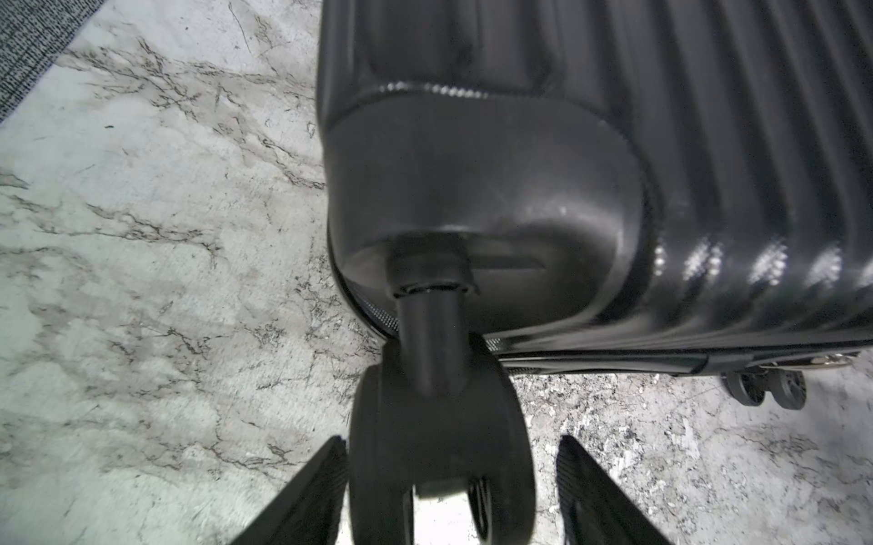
With 10 inches more along my pointing direction, would I still be short of the wheel located at (786, 383)? Return a boolean. Answer: false
In the left-right direction, how far is the wheel located at (786, 383) from the fingers in inches? Answer: I'd say 12.0 inches right.
